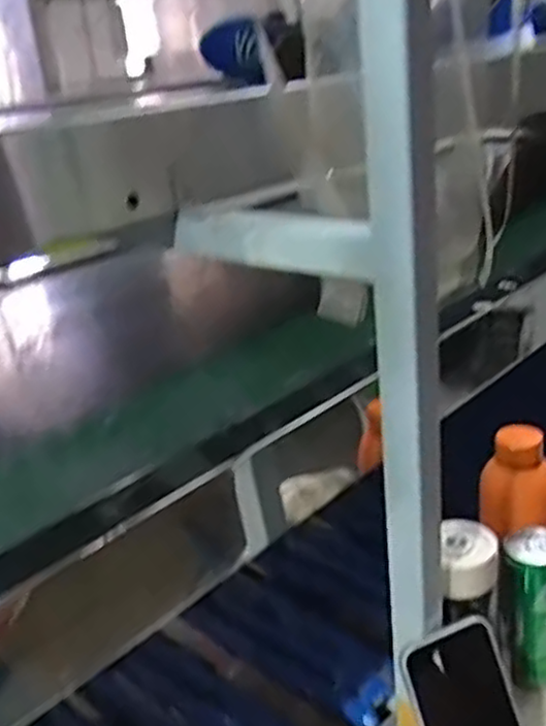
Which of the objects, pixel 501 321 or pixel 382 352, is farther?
pixel 501 321

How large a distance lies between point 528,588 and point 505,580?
2.4 cm

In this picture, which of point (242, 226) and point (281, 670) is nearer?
point (242, 226)

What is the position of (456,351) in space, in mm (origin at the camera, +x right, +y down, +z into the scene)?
(519, -32, 2108)

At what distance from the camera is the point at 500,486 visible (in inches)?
26.73

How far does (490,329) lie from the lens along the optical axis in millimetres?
2047

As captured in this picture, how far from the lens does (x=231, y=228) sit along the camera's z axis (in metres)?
0.557

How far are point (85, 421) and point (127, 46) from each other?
86.9 centimetres

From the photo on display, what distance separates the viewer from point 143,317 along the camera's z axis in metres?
0.957

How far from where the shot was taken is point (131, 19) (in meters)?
1.242

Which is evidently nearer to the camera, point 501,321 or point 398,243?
point 398,243

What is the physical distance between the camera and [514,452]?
0.663 m

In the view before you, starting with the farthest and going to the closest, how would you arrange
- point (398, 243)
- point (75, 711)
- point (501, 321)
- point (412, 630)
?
point (501, 321) > point (75, 711) > point (412, 630) > point (398, 243)

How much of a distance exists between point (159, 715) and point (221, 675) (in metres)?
0.078

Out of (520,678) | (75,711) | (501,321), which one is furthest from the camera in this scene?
(501,321)

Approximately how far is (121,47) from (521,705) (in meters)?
1.114

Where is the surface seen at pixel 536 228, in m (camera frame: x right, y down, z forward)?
(0.407, -0.207, 1.165)

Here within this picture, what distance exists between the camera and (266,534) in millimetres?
667

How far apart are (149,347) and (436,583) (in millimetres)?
532

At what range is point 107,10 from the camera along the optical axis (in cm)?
121.5

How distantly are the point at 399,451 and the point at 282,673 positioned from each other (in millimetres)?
422

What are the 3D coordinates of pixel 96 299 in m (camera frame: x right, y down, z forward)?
(-0.224, -0.080, 0.962)

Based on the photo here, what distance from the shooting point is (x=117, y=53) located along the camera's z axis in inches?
49.44
